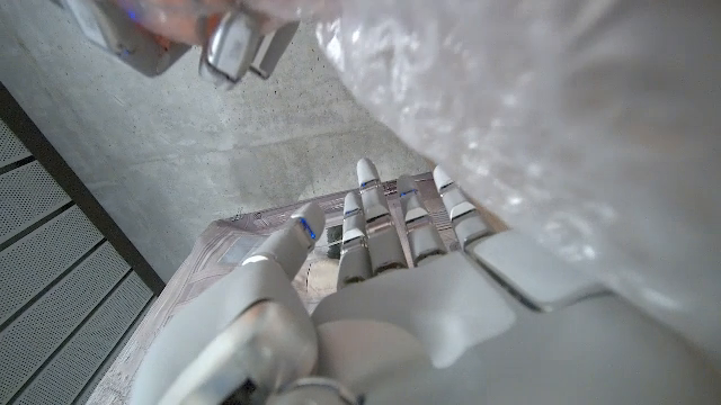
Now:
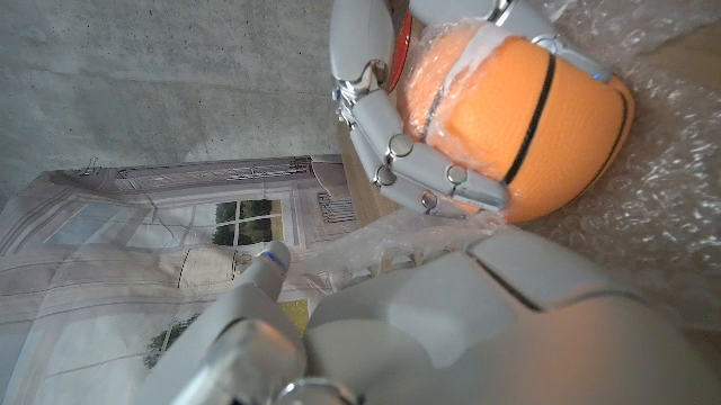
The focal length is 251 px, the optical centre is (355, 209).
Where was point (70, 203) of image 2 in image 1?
[229, 237]
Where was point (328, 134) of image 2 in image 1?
[415, 157]
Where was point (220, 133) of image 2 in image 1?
[323, 174]
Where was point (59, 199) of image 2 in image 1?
[223, 235]
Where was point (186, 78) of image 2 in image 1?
[298, 134]
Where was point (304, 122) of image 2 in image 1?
[392, 149]
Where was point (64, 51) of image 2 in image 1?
[226, 135]
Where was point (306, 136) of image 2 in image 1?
[395, 163]
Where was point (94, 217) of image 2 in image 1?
[244, 245]
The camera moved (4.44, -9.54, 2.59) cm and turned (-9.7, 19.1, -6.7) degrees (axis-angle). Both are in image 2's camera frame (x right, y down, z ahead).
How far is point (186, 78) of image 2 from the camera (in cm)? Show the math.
Match in image 1: (298, 134)
Lens distortion: small, but non-square pixels can throw off triangulation
Estimated depth ≈ 82.4 cm
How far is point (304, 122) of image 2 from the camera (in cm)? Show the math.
Match in image 1: (392, 149)
Lens distortion: small
With the camera's turn undone = (392, 149) rotated by (9.7, -19.1, 6.7) degrees = (317, 101)
Disparity in y = 101 - 122 = -21 px
Pixels from centre = 101 - 209 = -108 px
Depth = (focal length × move down - pixels from centre × move ahead) / disparity = (251 × (-9.54) - (-108) × 2.59) / (-21) = (-2394.54 - (-279.72)) / (-21) = -2114.82 / (-21) = 100.7 cm
